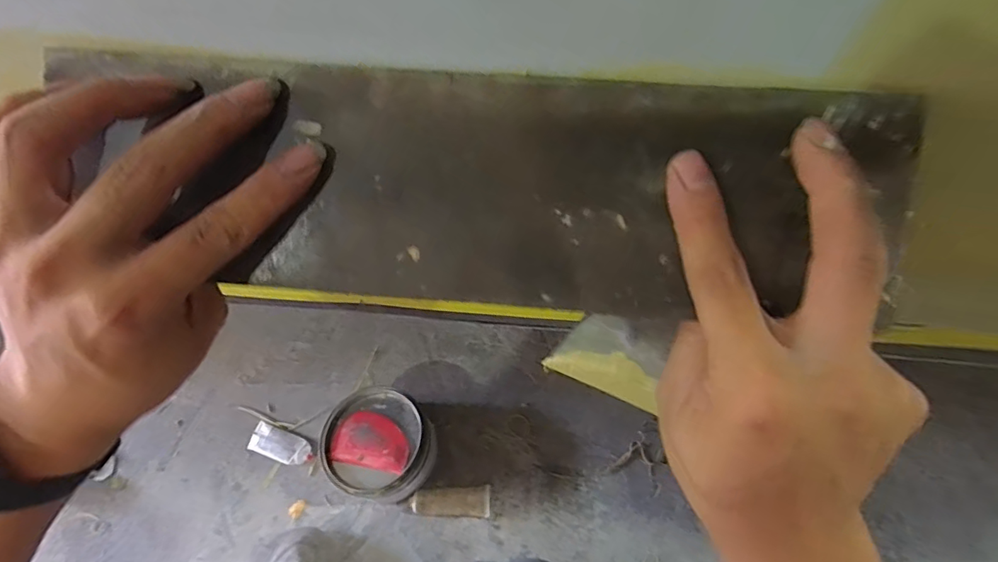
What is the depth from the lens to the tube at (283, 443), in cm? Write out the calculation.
Opposite edges: (252, 433), (311, 458)
True span across the view ≈ 10.3 cm
Span in pixels = √((311 - 252)² + (458 - 433)²) = 64 px
Focal length ≈ 500 px
Depth = focal length × true span / span in pixels = 500 × 10.3 / 64 = 80.5 cm
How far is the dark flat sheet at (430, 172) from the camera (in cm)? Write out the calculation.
Opposite edges: (43, 79), (921, 129)
True span across the view ≈ 34.4 cm
Span in pixels = √((921 - 43)² + (129 - 79)²) = 879 px
Depth = focal length × true span / span in pixels = 500 × 34.4 / 879 = 19.6 cm
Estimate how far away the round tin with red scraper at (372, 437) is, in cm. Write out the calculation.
Opposite edges: (318, 445), (437, 445)
True span across the view ≈ 17.7 cm
Span in pixels = 437 - 318 = 119 px
Depth = focal length × true span / span in pixels = 500 × 17.7 / 119 = 74.4 cm
